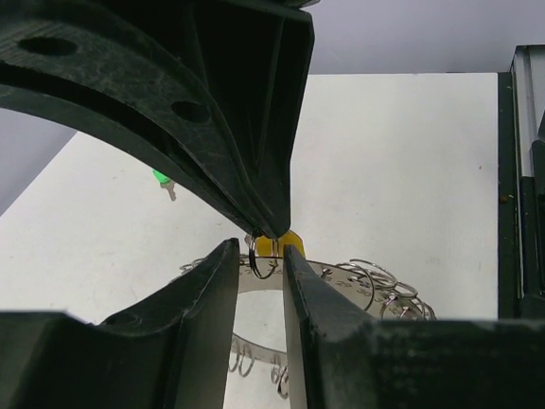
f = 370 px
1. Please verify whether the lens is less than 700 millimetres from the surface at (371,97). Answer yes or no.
yes
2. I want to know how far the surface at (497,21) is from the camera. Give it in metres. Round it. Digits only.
0.53
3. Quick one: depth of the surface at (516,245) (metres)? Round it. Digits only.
0.37
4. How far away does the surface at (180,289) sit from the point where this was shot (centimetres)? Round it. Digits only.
9
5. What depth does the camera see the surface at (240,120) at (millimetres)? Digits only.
113
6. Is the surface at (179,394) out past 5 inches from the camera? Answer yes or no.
no
